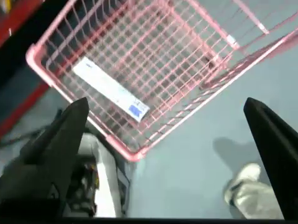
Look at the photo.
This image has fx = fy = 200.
(1) Camera-to-pixel [249, 144] range? Answer in a sentence.
Solution: Looking through the camera, pixel [249, 144] is about 1170 millimetres away.
(2) Which lies at the greater depth: pixel [144, 186] or pixel [103, 157]? Answer in a sentence.
Solution: Comparing pixel [103, 157] and pixel [144, 186], the more distant object is pixel [144, 186].
(3) Distance from camera: which is greater, pixel [132, 110] or pixel [243, 179]? Answer in a sentence.
Solution: Of the two, pixel [132, 110] and pixel [243, 179], the farther is pixel [243, 179].
(4) How far is it from pixel [144, 186] over to pixel [132, 110]? Answer in a sentence.
Solution: Going straight from pixel [144, 186] to pixel [132, 110] covers 772 millimetres.
(5) Tell me the distance from the viewpoint to pixel [239, 197]. Answer in a sentence.
Solution: The picture puts pixel [239, 197] at a depth of 1001 millimetres.
(6) Is pixel [252, 34] nearer than 3000 millimetres to the camera or not? (yes/no)
Solution: yes
(7) Give me the direct distance from pixel [243, 179] to pixel [239, 197]. Answer in a sentence.
Solution: The segment joining pixel [243, 179] and pixel [239, 197] has a length of 149 millimetres.
